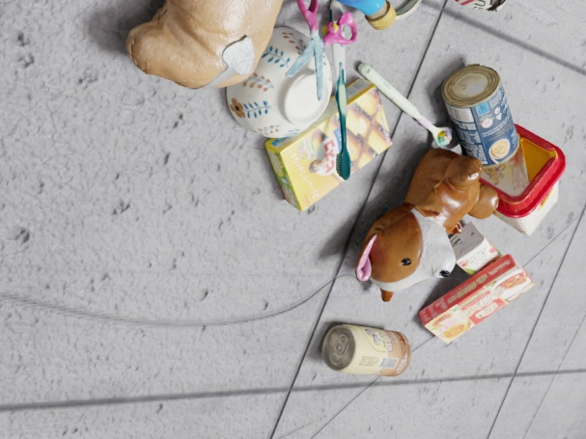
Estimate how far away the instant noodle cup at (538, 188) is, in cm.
118.6
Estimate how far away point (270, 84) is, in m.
0.856
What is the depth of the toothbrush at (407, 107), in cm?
104.4
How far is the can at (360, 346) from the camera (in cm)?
111.9
